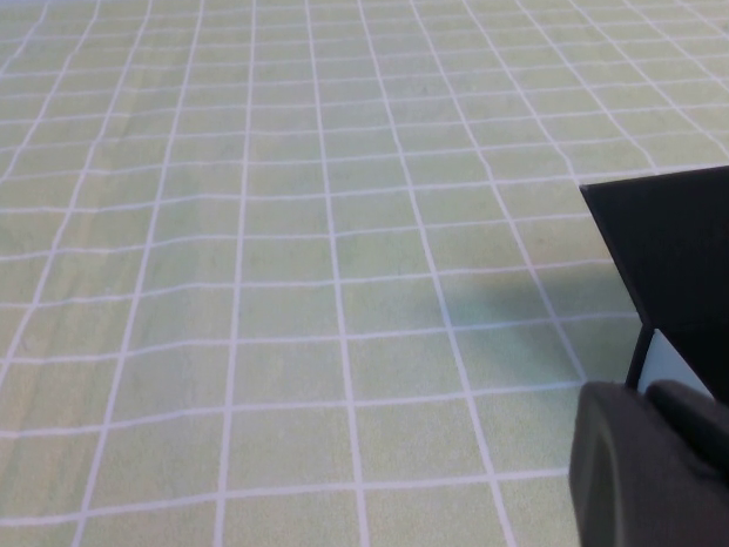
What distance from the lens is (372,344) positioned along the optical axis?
32.1 cm

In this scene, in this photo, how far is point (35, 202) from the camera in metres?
0.428

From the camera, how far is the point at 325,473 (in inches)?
10.52

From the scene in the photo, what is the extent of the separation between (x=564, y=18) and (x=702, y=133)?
0.219 metres

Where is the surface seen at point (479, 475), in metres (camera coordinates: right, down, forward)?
(0.043, 0.076, 0.264)

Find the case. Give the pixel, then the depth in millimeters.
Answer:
(683, 251), 274 millimeters

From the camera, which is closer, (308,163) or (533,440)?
(533,440)

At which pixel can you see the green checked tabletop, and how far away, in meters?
(285,288), 0.355 meters

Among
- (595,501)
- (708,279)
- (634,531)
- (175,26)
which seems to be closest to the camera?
(634,531)

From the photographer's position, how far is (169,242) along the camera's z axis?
390 millimetres

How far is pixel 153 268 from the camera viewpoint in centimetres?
37.2

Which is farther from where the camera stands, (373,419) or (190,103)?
(190,103)

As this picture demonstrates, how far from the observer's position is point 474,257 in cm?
36.8

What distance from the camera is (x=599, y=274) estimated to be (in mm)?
353

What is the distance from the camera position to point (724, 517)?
7.5 cm

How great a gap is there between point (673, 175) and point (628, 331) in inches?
2.82

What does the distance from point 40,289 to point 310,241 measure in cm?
13.9

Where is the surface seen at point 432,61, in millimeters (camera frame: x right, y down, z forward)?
(54, -169, 569)

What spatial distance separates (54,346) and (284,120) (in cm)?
24.1
